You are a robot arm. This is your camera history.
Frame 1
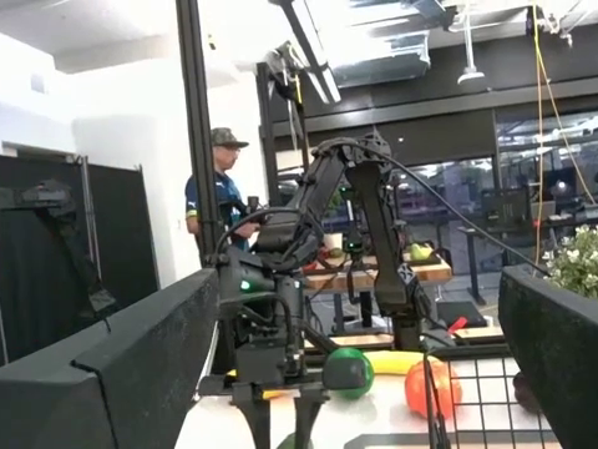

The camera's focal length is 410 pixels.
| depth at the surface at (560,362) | 8 cm |
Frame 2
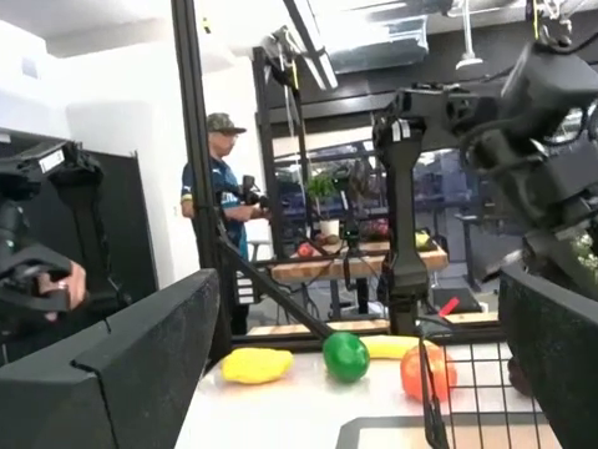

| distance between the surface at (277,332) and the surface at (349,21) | 361 cm |
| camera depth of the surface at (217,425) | 55 cm |
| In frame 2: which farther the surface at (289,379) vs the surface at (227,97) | the surface at (227,97) |
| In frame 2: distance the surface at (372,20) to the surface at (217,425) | 396 cm |
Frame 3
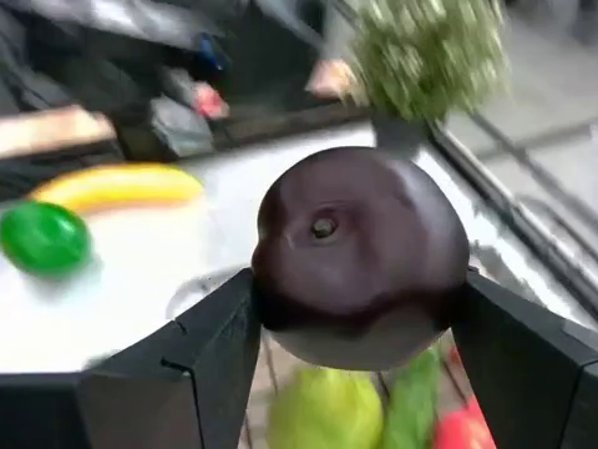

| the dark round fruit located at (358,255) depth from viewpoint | 9 cm |
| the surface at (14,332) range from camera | 38 cm |
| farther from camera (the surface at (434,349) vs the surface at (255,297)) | the surface at (434,349) |
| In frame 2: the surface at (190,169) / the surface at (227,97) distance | 344 cm |
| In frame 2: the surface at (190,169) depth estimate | 80 cm |
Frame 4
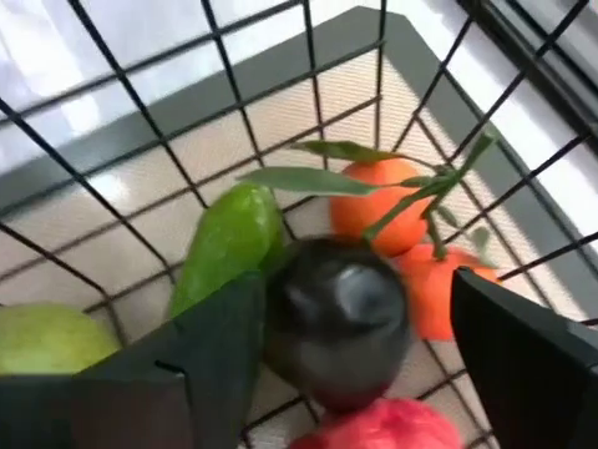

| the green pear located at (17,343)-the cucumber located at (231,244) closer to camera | the green pear |
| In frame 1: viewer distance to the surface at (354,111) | 467 cm |
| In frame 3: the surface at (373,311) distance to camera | 9 cm |
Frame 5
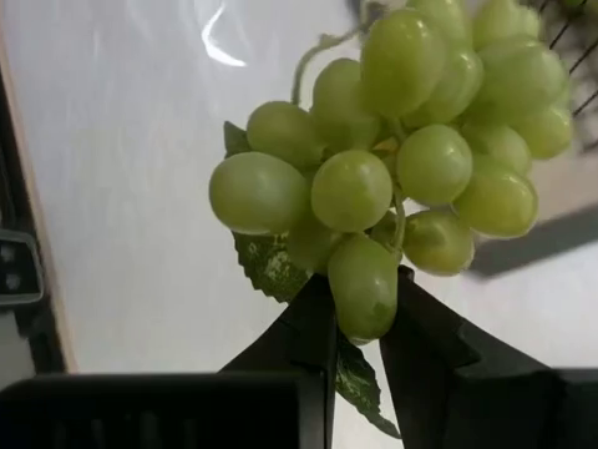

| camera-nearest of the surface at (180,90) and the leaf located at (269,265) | the leaf located at (269,265) |
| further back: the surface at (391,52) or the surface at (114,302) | the surface at (114,302) |
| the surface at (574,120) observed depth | 28 cm |
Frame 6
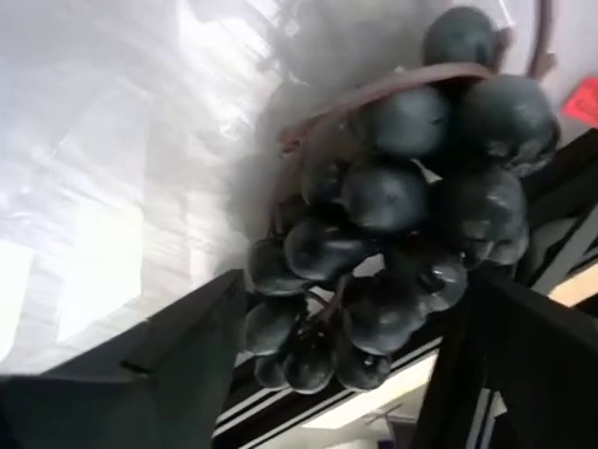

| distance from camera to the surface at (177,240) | 14 cm |
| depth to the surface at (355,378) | 11 cm |
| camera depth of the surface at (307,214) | 11 cm |
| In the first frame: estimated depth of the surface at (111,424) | 6 cm |
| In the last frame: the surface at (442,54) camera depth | 8 cm |
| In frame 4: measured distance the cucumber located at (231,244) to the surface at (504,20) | 20 cm |
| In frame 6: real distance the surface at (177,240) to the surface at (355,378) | 8 cm |
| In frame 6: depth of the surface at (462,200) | 8 cm |
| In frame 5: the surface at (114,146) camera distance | 30 cm |
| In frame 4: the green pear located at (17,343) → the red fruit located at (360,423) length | 10 cm |
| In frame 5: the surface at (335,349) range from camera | 8 cm |
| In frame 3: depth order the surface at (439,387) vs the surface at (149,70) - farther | the surface at (439,387) |
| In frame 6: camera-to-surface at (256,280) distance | 12 cm |
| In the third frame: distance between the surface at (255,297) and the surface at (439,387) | 29 cm |
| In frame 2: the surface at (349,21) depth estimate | 374 cm |
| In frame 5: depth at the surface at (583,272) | 26 cm |
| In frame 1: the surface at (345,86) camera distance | 465 cm |
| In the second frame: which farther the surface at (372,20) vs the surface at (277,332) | the surface at (372,20) |
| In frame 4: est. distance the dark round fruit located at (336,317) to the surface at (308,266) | 2 cm |
